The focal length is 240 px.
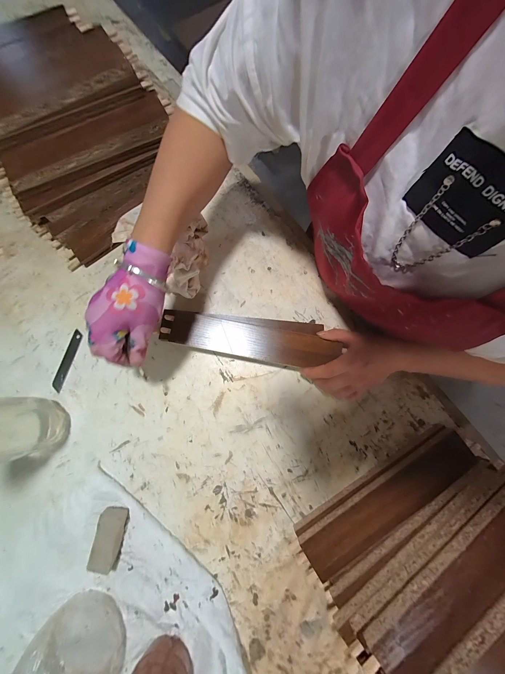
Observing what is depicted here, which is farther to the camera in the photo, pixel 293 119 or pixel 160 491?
pixel 160 491

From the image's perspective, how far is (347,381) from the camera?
1.091 feet

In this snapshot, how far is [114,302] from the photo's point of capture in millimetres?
243

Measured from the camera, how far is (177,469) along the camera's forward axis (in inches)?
13.73

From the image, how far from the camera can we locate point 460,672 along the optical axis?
0.722 ft

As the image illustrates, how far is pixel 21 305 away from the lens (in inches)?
16.15

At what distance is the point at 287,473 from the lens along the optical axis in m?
0.35

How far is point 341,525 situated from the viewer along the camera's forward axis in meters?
0.30

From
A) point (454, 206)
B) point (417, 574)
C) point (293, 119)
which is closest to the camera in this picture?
point (454, 206)

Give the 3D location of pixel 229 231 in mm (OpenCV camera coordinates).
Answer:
(-41, -188, 427)

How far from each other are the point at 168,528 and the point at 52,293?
0.42m

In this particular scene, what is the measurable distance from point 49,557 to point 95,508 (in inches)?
3.16

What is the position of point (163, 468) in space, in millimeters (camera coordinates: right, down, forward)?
(-130, 191, 349)

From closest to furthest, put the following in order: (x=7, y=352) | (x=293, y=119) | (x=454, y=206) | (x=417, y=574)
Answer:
(x=454, y=206)
(x=293, y=119)
(x=417, y=574)
(x=7, y=352)

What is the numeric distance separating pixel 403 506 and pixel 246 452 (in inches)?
8.51

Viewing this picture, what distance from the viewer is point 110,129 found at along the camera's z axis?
367 millimetres

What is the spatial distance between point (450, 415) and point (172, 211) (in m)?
0.48

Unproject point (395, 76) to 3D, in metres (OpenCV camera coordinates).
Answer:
(0.089, -0.163, 0.149)

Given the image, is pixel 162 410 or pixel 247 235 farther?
pixel 247 235

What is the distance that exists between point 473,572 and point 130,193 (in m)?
0.69

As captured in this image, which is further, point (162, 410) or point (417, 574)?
point (162, 410)

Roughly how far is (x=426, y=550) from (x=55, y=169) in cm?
70.2

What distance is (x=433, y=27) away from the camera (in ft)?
0.42
